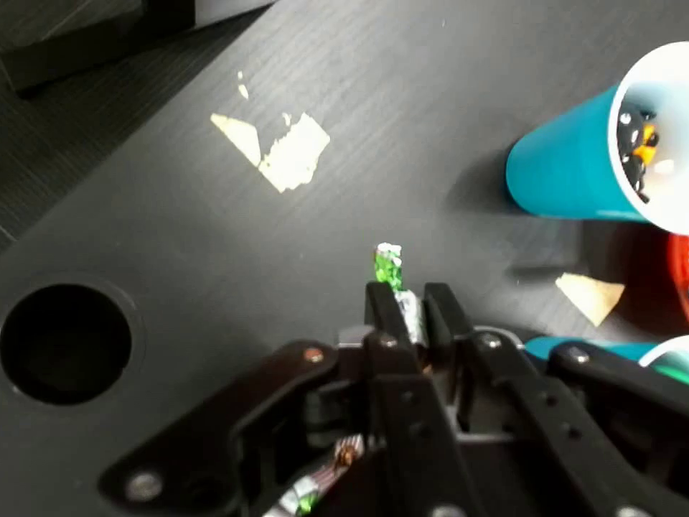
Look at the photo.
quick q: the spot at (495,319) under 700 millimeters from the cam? yes
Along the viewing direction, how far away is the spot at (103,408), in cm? about 29.9 centimeters
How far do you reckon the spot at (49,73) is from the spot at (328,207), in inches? about 33.2 inches
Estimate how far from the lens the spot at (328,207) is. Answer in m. about 0.343 meters
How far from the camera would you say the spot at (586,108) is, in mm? about 311 millimeters
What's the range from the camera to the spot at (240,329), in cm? about 32.5 centimeters
